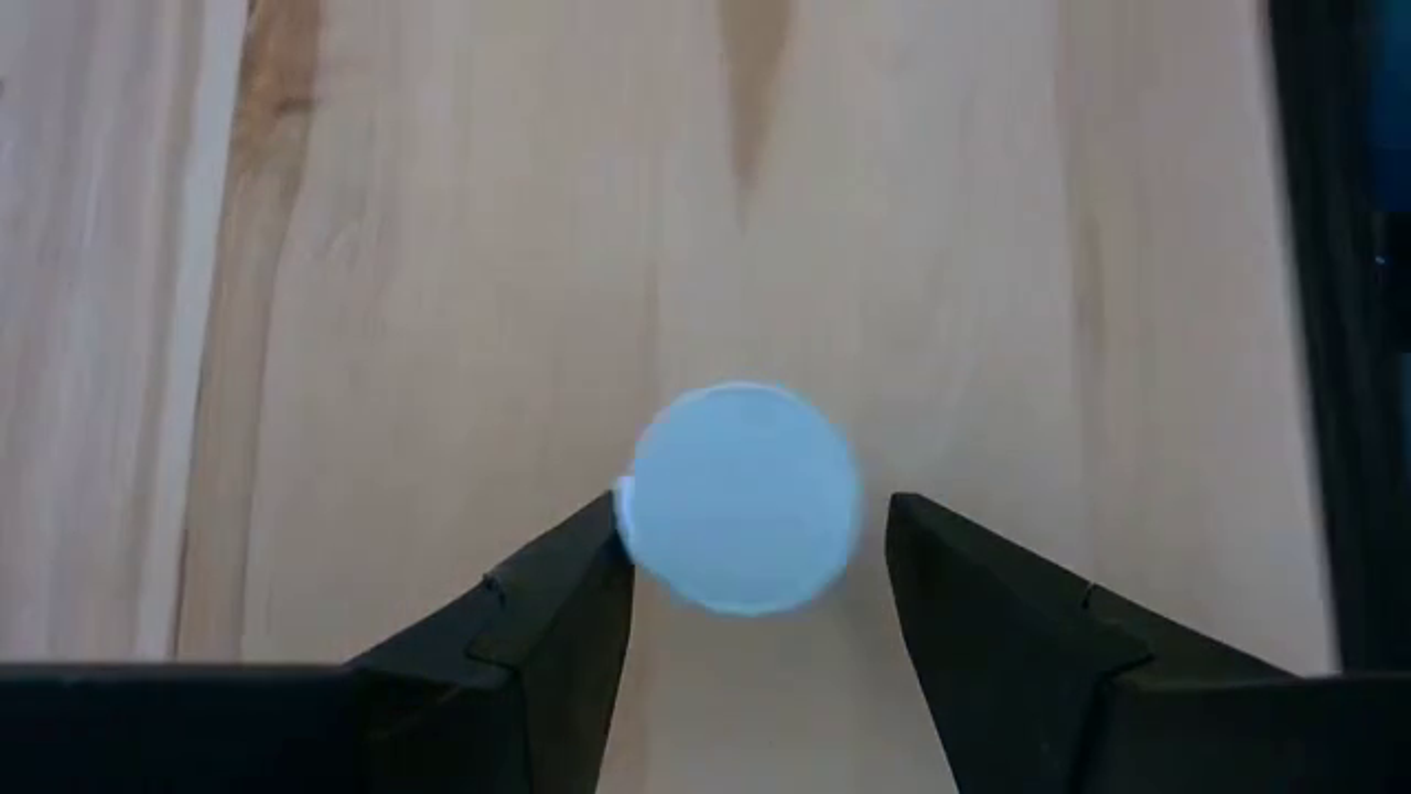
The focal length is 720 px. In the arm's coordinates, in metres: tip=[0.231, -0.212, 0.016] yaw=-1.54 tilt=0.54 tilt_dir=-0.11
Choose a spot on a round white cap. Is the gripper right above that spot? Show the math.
Round white cap: at (739, 497)
Spot straight below the gripper: (776, 527)
Gap right in the picture: about -0.010 m
Gap up in the picture: about 0.002 m
Picture right, in the arm's axes = (cos(yaw), sin(yaw)) = (cos(-1.54), sin(-1.54)) = (0.031, -1.000)
Picture up, in the arm's axes = (-sin(yaw), cos(yaw)) = (1.000, 0.031)
Move = gap right * picture right + gap up * picture up = -0.010 * (0.031, -1.000) + 0.002 * (1.000, 0.031) = (0.002, 0.010) m
Target = tip + move = (0.231, -0.212) + (0.002, 0.010) = (0.233, -0.202) m
Distance to move = sqrt(0.002^2 + 0.010^2) = 0.010 m
Lined up (within 0.02 m)? 0.010 < 0.02, so yes
